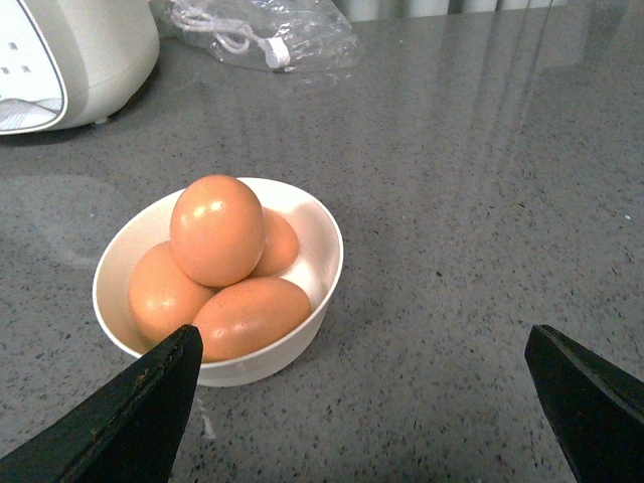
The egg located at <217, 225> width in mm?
39 millimetres
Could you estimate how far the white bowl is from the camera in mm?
219 millimetres
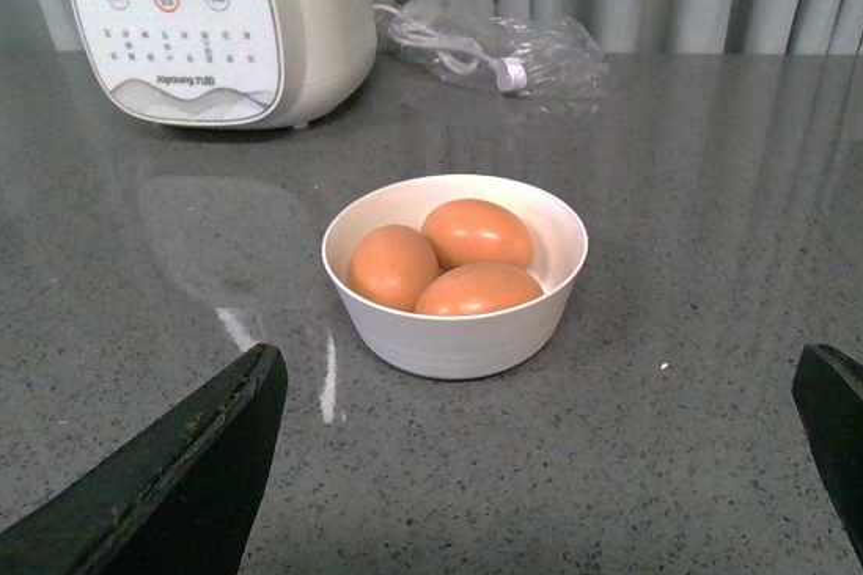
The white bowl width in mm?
105 millimetres
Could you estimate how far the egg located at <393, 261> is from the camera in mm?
271 millimetres
